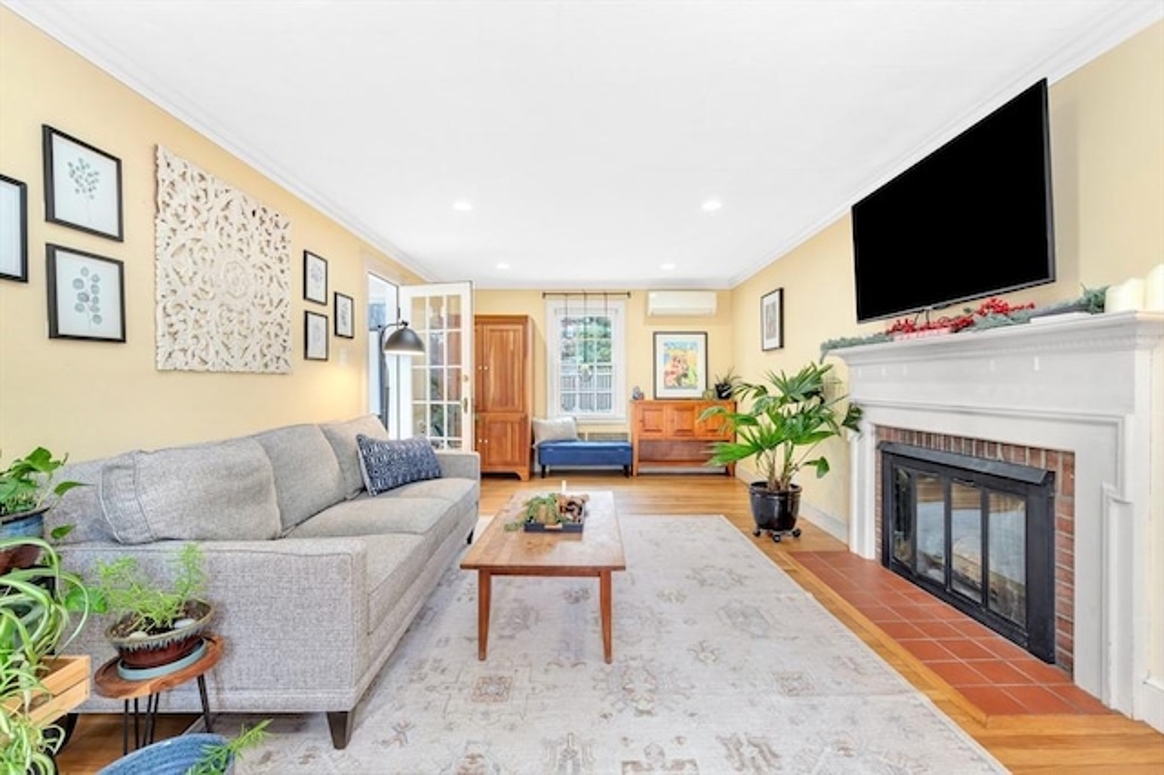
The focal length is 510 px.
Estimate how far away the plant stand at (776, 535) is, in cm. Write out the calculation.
Edges: (752, 534), (801, 533)
Real size: about 35.7 cm
Size in pixels = sqrt((801 - 752)^2 + (534 - 533)^2) = 49 px
Distance from the camera = focal length * real size / size in pixels = 510 * 35.7 / 49 = 371.6 cm
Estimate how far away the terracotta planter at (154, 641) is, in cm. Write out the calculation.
Edges: (106, 636), (214, 611)
Real size: about 28.2 cm
Size in pixels = sqrt((214 - 106)^2 + (636 - 611)^2) = 111 px
Distance from the camera = focal length * real size / size in pixels = 510 * 28.2 / 111 = 129.6 cm
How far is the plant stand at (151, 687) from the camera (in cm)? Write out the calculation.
Edges: (93, 686), (224, 650)
Real size: about 34.5 cm
Size in pixels = sqrt((224 - 93)^2 + (686 - 650)^2) = 136 px
Distance from the camera = focal length * real size / size in pixels = 510 * 34.5 / 136 = 129.4 cm
